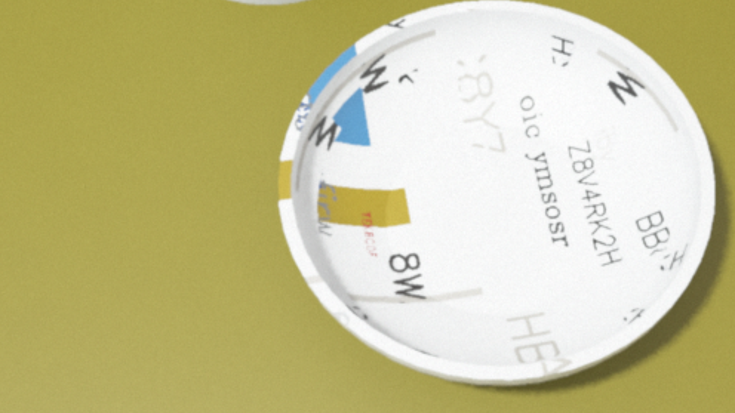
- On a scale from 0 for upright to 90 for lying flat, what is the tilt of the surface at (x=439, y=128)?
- 67 degrees.
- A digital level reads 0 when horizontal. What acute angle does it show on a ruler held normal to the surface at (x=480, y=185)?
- 90 degrees.
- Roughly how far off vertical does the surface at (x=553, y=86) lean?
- 57 degrees.
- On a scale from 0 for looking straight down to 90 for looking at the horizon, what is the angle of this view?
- 28 degrees.
